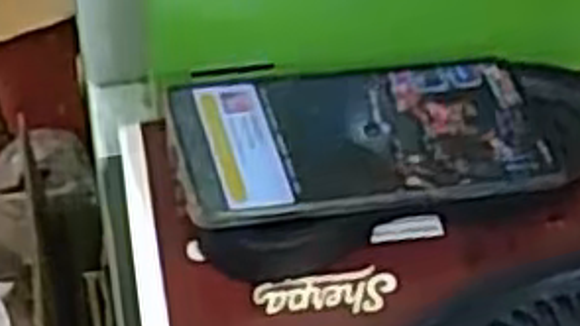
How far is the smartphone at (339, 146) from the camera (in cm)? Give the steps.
Edges: (174, 161), (531, 121)
Real size across the view ~ 15.8 cm
Size in pixels = sqrt((531 - 174)**2 + (161 - 121)**2) = 359 px
Focal length ~ 1210 px
Distance = focal length * real size / size in pixels = 1210 * 15.8 / 359 = 53.3 cm
